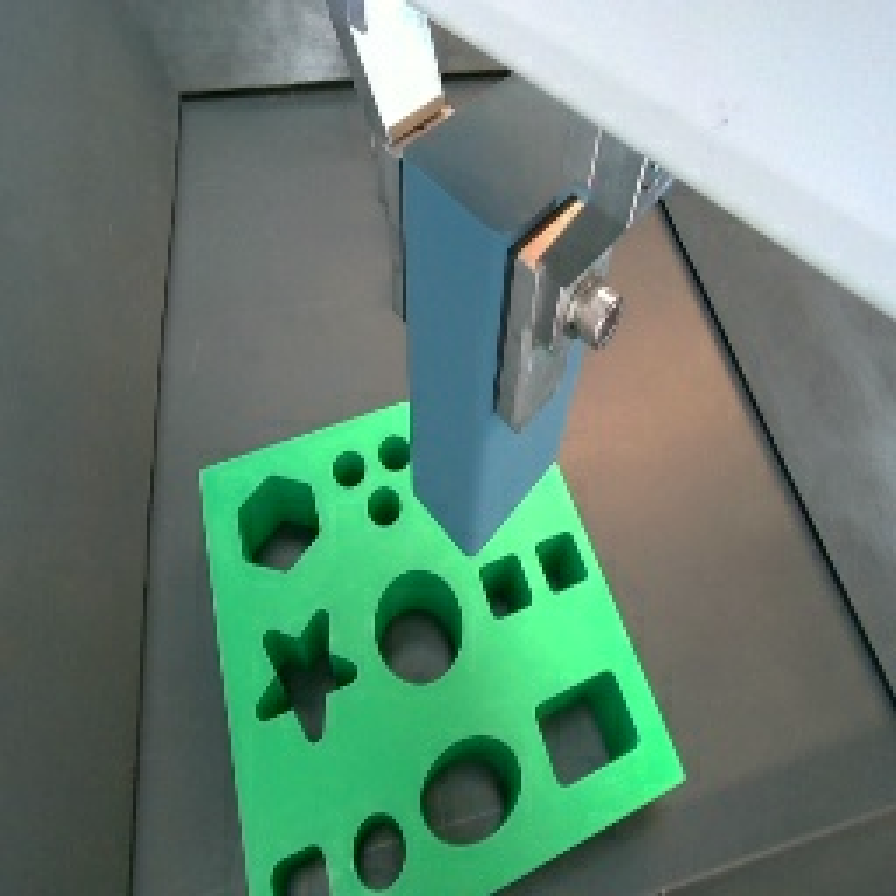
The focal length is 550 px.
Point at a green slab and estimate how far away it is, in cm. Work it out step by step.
Position in the image: (544, 649)
Opposite edges: (226, 676), (622, 628)
Apparent span = sqrt((622 - 226)^2 + (676 - 628)^2) = 399 px
Actual span ≈ 23.2 cm
Distance = focal length * actual span / apparent span = 550 * 23.2 / 399 = 32.0 cm
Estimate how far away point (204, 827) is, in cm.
31.7
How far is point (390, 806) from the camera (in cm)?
28.4
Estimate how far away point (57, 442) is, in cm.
35.2
